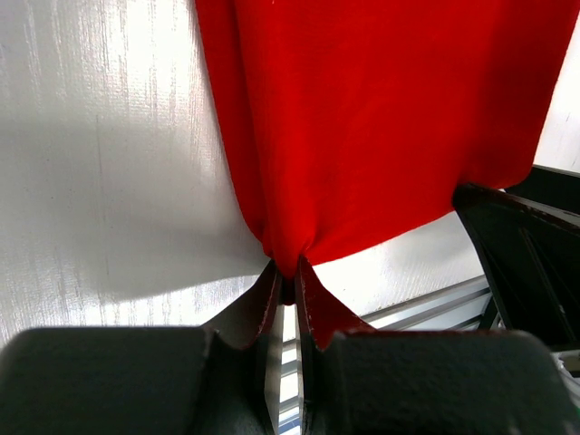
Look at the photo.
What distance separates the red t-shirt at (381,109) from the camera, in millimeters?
132 millimeters

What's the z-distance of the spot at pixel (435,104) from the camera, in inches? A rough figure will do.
6 inches

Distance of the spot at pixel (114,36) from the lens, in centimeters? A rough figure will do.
9 centimeters

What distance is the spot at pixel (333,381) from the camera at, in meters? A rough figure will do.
0.04 meters

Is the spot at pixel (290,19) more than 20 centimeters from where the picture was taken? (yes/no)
no

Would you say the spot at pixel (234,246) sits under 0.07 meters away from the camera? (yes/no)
no

